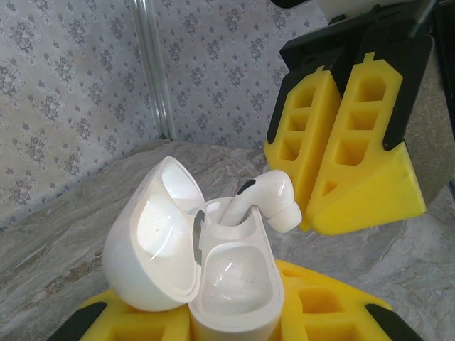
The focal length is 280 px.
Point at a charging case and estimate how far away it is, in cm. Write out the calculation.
Pixel: (169, 256)
Edge pixels: (121, 213), (281, 308)
Size in the image = sqrt((281 - 121)^2 + (308 - 213)^2) = 186 px
True size: about 4.3 cm
Depth = focal length * true size / size in the image = 280 * 4.3 / 186 = 6.5 cm
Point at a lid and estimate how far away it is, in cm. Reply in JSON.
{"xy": [163, 213], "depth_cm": 7.3}
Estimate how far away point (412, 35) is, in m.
0.09
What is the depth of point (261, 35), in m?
0.63
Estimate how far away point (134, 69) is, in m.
0.75
